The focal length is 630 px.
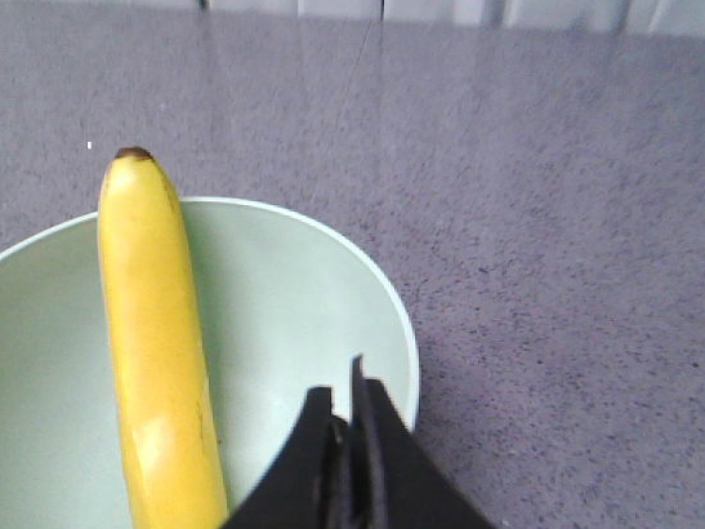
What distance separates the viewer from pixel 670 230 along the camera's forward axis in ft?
1.435

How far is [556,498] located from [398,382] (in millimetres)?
117

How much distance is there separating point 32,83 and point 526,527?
0.550 meters

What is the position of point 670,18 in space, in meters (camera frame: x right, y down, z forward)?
(0.309, -0.239, 0.630)

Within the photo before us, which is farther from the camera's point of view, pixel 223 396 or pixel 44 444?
pixel 223 396

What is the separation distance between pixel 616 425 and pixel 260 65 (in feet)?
1.464

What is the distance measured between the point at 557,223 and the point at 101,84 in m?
0.419

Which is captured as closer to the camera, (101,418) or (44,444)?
(44,444)

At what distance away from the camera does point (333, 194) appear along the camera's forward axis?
46.5 cm

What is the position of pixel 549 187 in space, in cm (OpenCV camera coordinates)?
(14.4, -5.6, 47.0)

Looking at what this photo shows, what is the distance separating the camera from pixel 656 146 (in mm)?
509

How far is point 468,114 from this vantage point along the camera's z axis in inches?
21.40

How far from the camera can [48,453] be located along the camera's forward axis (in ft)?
0.939

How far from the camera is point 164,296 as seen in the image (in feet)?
0.894

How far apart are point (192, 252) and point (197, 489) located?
11.5 centimetres

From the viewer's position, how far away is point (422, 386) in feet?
1.132

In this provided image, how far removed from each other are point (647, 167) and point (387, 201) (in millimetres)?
202

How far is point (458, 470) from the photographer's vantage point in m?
0.311

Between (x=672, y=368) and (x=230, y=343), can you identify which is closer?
(x=230, y=343)

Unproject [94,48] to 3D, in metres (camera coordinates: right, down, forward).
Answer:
(-0.257, -0.215, 0.629)

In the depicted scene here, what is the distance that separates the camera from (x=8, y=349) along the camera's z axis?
0.925ft

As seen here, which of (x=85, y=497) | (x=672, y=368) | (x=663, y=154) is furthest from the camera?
(x=663, y=154)

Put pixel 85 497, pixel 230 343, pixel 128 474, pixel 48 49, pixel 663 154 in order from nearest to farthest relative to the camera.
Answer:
1. pixel 128 474
2. pixel 85 497
3. pixel 230 343
4. pixel 663 154
5. pixel 48 49
